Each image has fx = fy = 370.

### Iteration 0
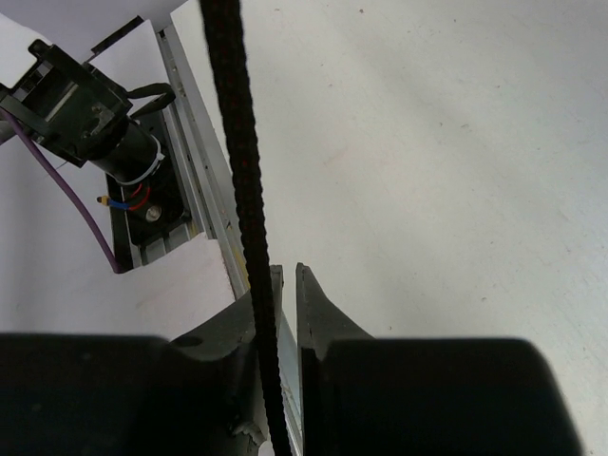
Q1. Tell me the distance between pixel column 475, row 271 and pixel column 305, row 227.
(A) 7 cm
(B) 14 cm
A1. (B)

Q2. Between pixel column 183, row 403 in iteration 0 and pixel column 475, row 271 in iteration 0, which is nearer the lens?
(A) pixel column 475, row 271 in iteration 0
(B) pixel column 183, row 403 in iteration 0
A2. (B)


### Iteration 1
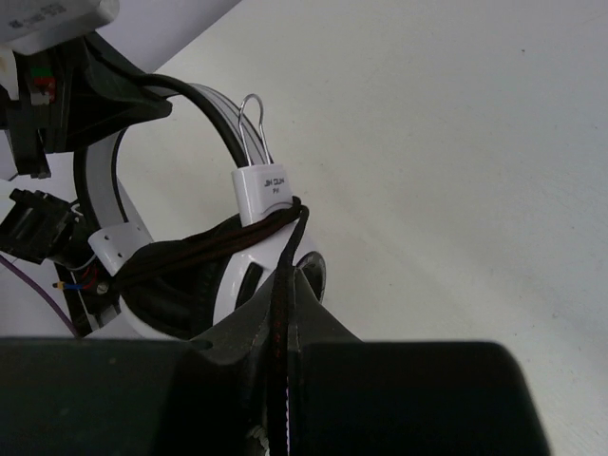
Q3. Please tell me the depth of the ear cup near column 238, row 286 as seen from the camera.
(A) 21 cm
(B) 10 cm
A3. (A)

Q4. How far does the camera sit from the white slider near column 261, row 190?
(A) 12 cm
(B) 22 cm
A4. (B)

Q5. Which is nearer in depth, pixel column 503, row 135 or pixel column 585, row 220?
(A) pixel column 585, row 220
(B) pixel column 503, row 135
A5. (A)

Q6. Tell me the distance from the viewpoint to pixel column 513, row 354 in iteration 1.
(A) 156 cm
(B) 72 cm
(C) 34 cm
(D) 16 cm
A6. (C)

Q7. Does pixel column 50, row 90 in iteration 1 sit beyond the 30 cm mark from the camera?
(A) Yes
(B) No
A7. (B)


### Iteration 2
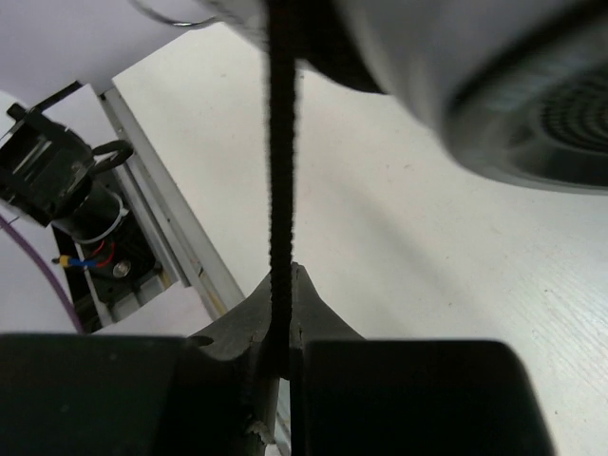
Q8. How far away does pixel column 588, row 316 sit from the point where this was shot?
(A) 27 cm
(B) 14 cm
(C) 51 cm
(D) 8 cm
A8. (A)

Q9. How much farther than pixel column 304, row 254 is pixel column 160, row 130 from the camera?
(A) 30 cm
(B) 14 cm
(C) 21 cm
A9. (B)

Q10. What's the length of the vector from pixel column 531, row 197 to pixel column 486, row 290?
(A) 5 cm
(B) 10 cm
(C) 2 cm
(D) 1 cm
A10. (B)

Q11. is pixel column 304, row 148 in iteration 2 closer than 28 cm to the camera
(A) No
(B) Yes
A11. (A)


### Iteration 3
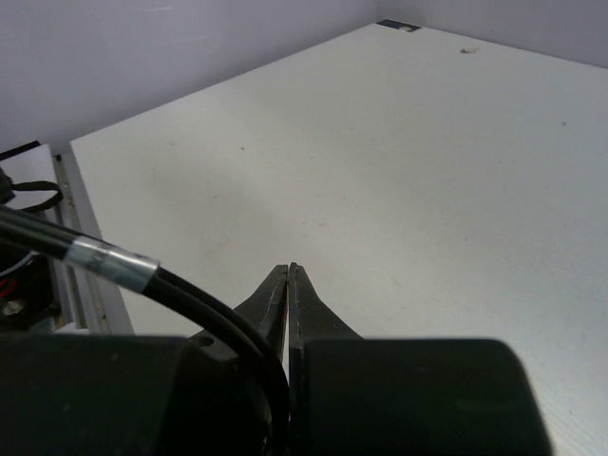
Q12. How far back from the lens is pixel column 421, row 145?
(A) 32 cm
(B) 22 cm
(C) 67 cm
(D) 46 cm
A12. (D)

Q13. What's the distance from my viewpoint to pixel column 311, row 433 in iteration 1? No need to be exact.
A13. 3 cm

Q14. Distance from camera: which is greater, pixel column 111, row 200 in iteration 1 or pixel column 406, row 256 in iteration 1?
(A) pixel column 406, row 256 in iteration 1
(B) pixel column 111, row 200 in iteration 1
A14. (A)

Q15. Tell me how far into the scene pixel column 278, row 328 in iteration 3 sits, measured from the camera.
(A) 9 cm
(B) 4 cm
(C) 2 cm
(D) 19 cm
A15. (A)

